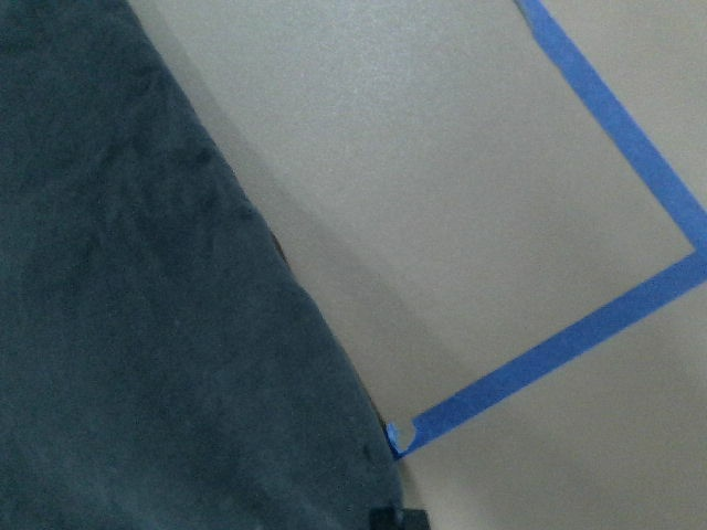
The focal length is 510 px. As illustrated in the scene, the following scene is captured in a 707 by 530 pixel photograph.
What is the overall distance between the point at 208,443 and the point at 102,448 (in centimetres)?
4.6

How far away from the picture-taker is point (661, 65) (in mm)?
184

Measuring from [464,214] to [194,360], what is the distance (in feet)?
0.39

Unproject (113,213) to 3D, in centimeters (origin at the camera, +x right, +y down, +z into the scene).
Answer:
(-10.4, -2.1, 22.0)

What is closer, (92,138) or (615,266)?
(615,266)

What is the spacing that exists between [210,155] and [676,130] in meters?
0.18

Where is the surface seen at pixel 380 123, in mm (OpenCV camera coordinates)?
(10, -56, 203)

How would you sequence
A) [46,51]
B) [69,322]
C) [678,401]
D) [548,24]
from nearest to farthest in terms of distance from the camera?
1. [678,401]
2. [548,24]
3. [69,322]
4. [46,51]

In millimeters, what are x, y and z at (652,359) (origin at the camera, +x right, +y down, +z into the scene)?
(101, 33, 173)

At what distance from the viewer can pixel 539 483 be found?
0.18 metres

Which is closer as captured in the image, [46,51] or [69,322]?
[69,322]

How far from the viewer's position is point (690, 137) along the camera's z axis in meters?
0.18

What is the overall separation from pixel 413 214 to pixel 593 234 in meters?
0.06

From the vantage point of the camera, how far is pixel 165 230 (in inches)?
8.39

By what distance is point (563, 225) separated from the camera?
0.18 meters

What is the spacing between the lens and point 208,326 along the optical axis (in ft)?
0.66

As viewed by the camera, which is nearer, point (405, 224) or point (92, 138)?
point (405, 224)

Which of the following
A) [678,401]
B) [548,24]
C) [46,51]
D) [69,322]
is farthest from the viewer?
[46,51]

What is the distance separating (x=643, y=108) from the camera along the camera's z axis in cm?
18.3

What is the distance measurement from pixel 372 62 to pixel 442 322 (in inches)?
4.23

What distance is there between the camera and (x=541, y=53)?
19.3 centimetres

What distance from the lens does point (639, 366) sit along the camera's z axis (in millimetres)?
173

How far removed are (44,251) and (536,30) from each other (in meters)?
0.22
